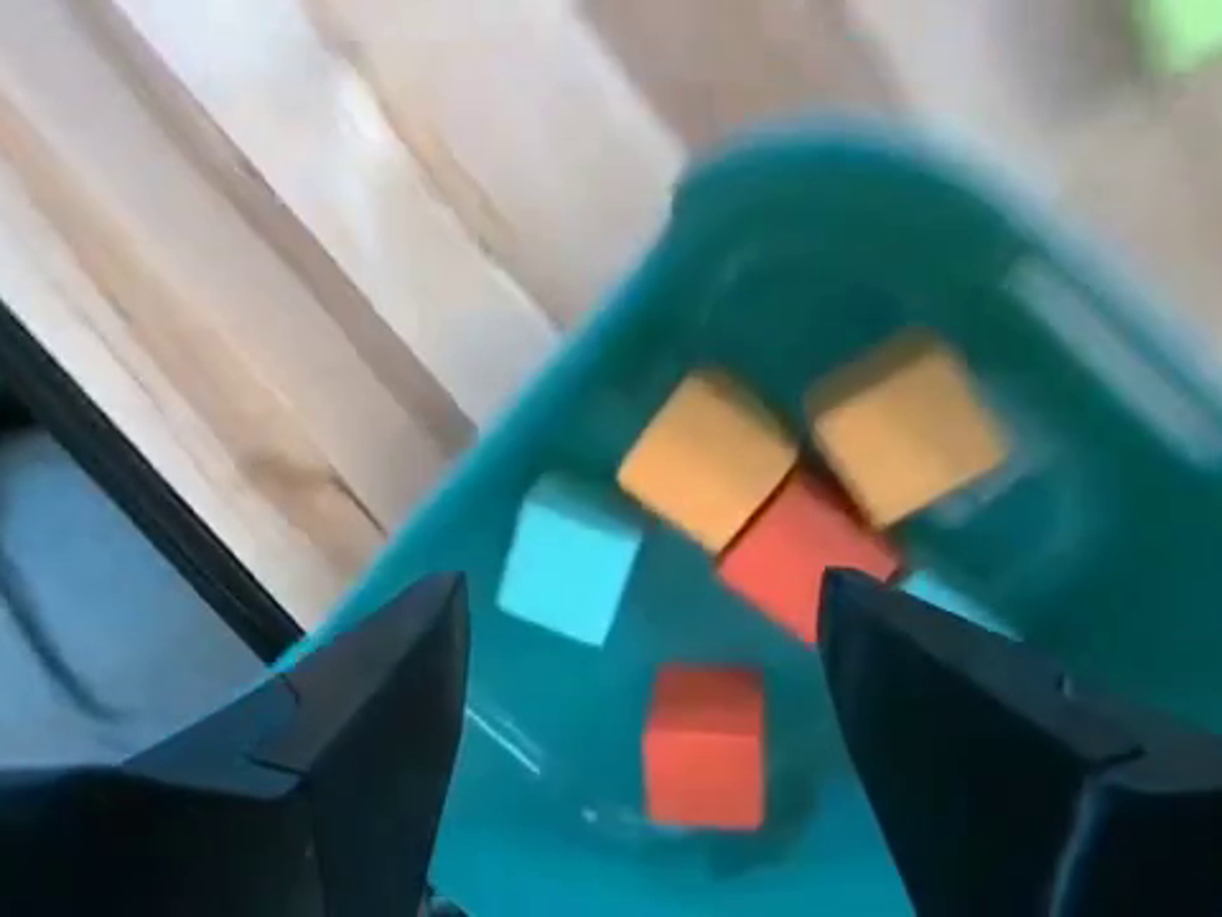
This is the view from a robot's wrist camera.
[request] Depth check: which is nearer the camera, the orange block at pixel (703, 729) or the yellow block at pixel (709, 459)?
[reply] yellow block
